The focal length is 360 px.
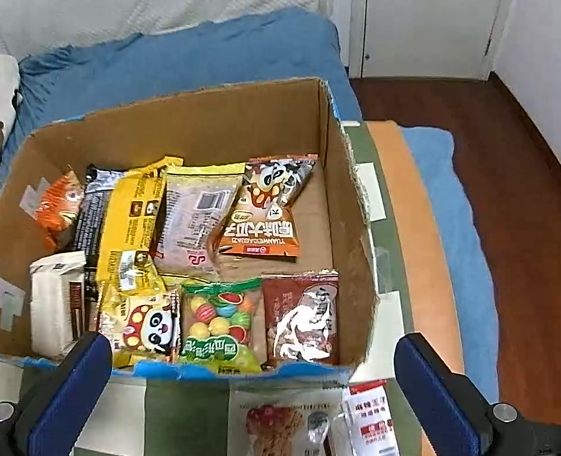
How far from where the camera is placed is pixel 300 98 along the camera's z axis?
0.324 metres

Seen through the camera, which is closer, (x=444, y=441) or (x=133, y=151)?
(x=444, y=441)

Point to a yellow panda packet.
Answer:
(138, 323)

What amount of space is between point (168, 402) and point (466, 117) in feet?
6.165

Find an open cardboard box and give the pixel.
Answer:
(336,165)

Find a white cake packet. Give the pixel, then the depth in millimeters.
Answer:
(287, 439), 233 millimeters

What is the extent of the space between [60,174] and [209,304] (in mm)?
264

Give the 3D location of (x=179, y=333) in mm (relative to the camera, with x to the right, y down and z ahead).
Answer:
(-84, 90, 286)

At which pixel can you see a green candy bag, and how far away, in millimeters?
(220, 323), 278 millimeters

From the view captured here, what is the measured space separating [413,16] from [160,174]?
1720 mm

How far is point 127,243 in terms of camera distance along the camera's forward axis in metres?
0.321

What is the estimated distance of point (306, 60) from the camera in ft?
3.657

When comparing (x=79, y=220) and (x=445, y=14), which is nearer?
(x=79, y=220)

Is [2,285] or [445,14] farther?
[445,14]

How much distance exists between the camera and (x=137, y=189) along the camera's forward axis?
347 mm

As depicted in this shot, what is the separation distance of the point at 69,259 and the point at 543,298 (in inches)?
58.76

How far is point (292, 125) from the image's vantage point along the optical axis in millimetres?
351

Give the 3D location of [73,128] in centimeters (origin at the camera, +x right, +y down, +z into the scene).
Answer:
(-22.2, -11.0, 33.2)

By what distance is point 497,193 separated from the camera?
4.496 feet

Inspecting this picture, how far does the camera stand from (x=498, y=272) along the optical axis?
46.48 inches

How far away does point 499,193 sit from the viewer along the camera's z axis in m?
1.373
